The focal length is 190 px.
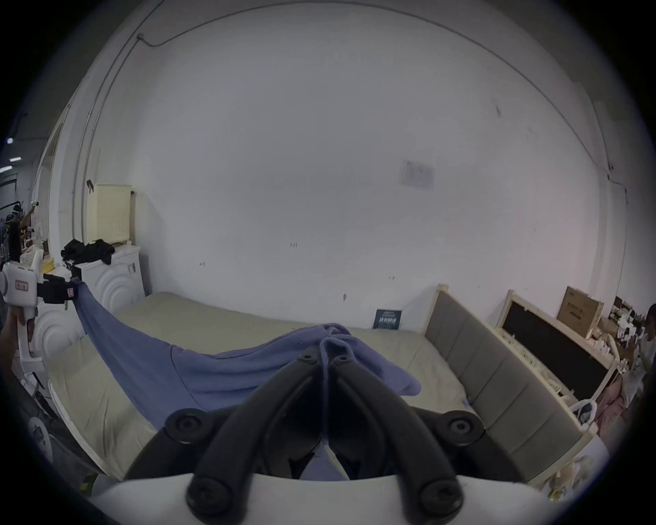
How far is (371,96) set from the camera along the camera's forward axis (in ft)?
2.885

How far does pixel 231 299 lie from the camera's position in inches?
46.90

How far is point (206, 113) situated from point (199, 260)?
1.036 m

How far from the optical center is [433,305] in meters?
1.125

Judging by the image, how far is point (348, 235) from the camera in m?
1.093

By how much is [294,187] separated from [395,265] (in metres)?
0.750

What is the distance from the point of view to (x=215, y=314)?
1064 millimetres

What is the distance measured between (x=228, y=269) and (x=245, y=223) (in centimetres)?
32.7

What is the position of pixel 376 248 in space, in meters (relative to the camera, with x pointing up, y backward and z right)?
(0.083, -1.110, 0.278)

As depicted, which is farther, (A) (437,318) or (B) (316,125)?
(A) (437,318)

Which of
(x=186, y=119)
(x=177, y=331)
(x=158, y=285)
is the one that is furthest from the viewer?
(x=158, y=285)

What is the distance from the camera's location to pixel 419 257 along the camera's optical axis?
111.9 centimetres

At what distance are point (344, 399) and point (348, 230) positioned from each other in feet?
3.439

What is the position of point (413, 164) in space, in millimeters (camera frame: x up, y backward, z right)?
(580, -986, 502)

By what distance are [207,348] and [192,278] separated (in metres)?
0.633

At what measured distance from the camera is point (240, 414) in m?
0.047

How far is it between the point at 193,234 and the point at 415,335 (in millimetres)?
1605

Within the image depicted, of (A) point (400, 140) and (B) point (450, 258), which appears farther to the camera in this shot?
(B) point (450, 258)

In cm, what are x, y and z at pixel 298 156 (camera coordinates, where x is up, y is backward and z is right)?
(60.3, -98.8, -16.7)

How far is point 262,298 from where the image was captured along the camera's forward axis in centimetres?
118.6

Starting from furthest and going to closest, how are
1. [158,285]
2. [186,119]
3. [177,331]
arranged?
[158,285]
[186,119]
[177,331]

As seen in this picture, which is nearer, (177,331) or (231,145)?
(177,331)

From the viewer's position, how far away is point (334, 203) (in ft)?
3.449
